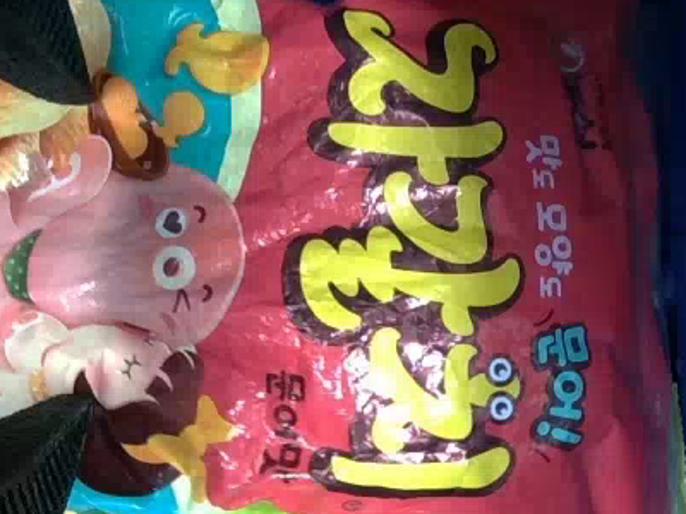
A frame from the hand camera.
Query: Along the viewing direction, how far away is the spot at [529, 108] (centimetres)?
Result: 19 cm
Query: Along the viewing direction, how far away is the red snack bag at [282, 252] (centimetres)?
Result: 18 cm
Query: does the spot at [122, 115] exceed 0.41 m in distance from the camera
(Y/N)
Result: N
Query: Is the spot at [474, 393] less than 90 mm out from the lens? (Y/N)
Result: N
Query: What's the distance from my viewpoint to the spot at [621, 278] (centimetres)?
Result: 19 cm
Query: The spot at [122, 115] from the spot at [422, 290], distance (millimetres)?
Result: 90 mm
